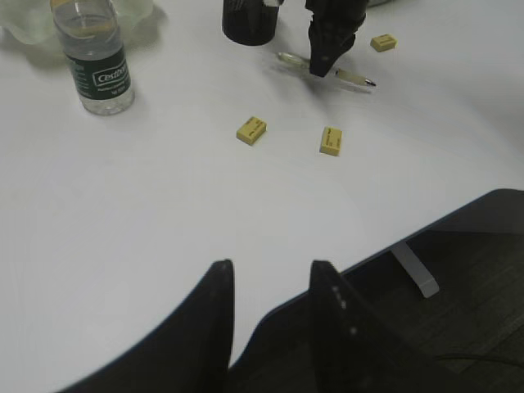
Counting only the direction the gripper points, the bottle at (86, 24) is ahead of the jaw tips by 304 millimeters.
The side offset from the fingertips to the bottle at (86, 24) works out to 168 millimeters to the left.
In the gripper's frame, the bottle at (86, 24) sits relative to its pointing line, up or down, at 76 millimeters up.
